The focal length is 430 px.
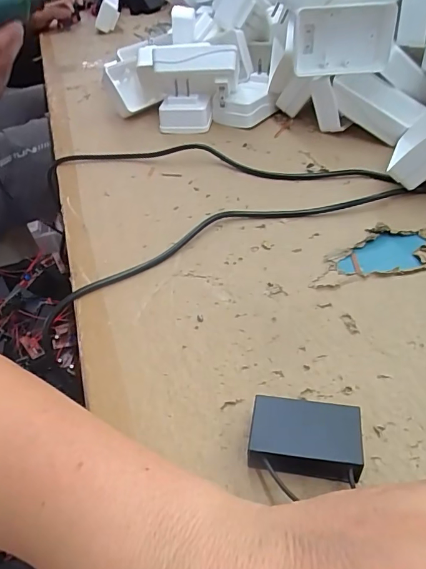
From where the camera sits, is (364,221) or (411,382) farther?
(364,221)

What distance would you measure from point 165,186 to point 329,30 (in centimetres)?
21.1

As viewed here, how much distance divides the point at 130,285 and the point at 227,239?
0.084 meters

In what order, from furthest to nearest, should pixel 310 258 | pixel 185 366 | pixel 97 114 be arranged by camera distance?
1. pixel 97 114
2. pixel 310 258
3. pixel 185 366

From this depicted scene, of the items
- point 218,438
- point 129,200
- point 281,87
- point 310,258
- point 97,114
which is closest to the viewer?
point 218,438

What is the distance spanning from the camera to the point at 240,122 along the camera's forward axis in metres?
0.482

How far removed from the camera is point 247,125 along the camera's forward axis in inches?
18.92

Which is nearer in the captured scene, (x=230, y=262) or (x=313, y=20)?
(x=230, y=262)

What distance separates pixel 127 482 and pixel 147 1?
1096 mm

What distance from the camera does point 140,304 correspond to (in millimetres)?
282

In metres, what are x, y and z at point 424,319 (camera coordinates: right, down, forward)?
(0.125, 0.021, 0.252)

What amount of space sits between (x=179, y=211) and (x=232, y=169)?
7.8 centimetres

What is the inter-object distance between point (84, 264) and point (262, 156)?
21.4cm

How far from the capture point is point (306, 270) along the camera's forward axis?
292 mm

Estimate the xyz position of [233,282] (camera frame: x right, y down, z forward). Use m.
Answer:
(0.014, -0.001, 0.293)

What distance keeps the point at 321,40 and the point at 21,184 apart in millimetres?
589

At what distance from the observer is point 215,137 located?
18.92 inches

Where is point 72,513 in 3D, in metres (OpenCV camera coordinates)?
(-0.045, 0.073, 0.137)

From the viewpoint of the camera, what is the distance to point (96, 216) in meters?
0.364

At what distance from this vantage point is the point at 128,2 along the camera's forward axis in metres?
1.024

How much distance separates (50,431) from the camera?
166 mm

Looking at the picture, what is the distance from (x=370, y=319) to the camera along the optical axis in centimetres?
25.7

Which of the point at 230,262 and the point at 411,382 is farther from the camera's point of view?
the point at 230,262
